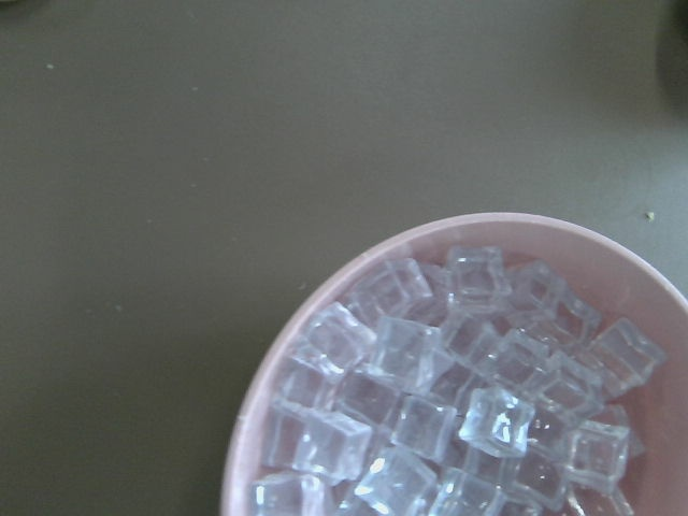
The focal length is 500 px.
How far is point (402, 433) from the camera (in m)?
0.212
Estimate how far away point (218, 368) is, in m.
0.260
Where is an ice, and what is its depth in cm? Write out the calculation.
Pixel: (498, 418)
Edge pixels: (488, 452), (508, 392)
Size in the image = sqrt((508 - 488)**2 + (452 - 392)**2) = 63 px
Physical size ~ 2.7 cm
Depth = focal length * physical size / size in the image = 500 * 2.7 / 63 = 21.4 cm
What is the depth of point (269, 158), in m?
0.275
